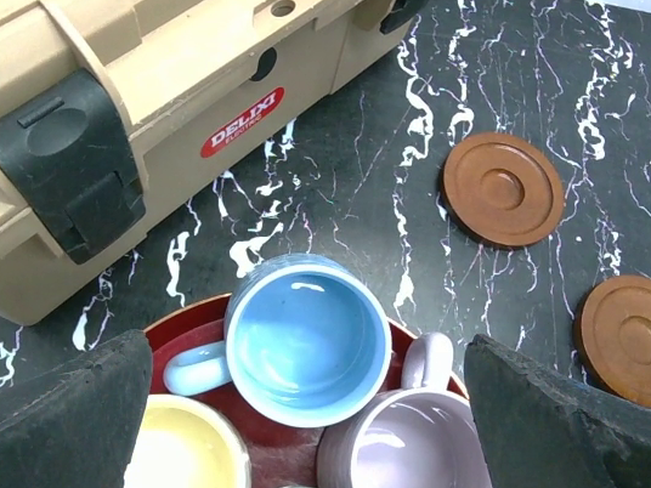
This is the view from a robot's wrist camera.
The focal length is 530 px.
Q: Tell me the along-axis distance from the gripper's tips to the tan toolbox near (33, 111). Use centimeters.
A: About 9.2 cm along the axis.
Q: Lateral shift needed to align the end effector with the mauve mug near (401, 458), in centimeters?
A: 6.0 cm to the right.
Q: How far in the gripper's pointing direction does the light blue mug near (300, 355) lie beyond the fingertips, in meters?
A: Something like 0.106 m.
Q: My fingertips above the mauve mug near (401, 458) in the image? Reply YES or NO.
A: YES.
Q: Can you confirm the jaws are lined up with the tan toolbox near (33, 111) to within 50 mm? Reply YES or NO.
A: NO.
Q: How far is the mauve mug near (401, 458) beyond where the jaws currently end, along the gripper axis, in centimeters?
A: Roughly 5.1 cm.
